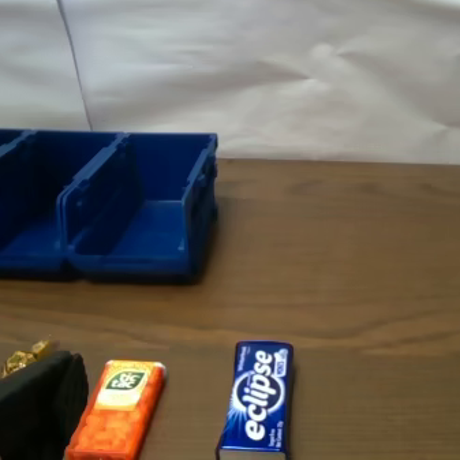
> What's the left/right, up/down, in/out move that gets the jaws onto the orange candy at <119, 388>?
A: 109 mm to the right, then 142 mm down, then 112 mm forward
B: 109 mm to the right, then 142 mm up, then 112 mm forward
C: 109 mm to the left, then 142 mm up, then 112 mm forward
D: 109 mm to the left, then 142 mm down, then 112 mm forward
D
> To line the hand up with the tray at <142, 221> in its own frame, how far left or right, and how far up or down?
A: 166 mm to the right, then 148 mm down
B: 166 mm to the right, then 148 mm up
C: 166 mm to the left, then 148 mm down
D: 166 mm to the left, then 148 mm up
C
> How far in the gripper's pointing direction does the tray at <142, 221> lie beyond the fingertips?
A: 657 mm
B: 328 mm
B
